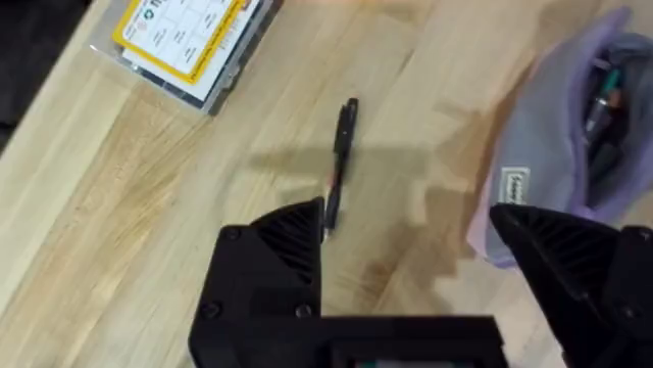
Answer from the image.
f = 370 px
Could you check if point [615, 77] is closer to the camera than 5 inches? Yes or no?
no

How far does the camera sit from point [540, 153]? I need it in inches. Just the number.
11.6

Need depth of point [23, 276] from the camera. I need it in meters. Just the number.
0.381

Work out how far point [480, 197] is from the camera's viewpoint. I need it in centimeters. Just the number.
35.6

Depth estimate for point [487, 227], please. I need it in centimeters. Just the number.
32.5

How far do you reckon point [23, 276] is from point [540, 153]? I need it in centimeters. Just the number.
50.0

